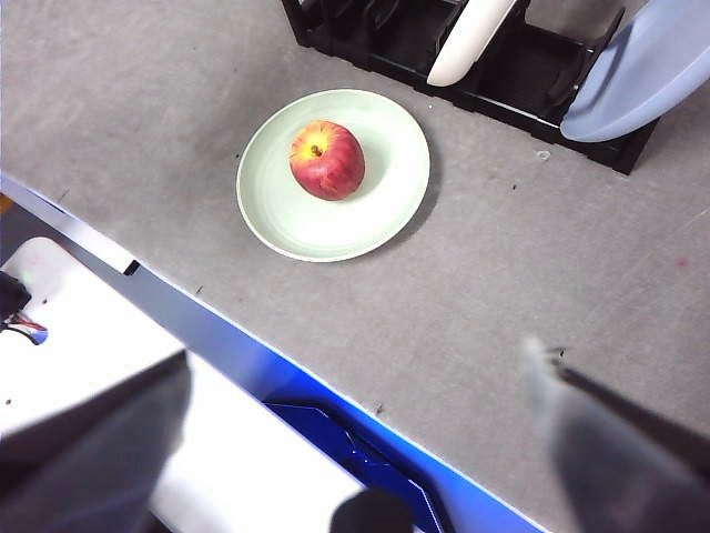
From where the picture was taken, the plate at 333,231 is about 50 centimetres away.
The span of the plate at 333,231 from edge to edge is 20 centimetres.
